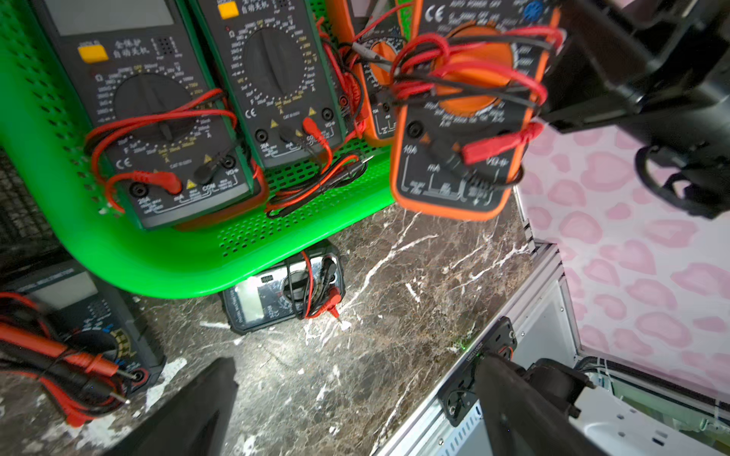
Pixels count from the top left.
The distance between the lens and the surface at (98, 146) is 155 millimeters.
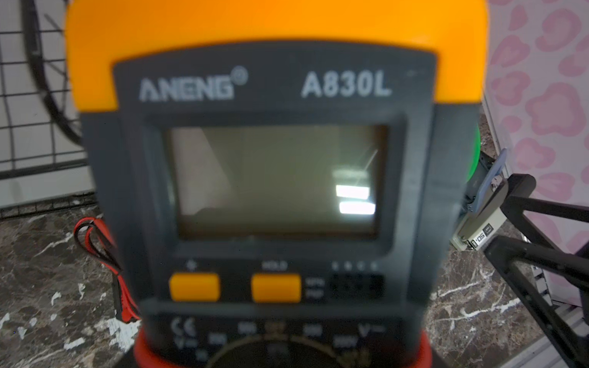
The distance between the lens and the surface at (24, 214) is 254 millimeters.
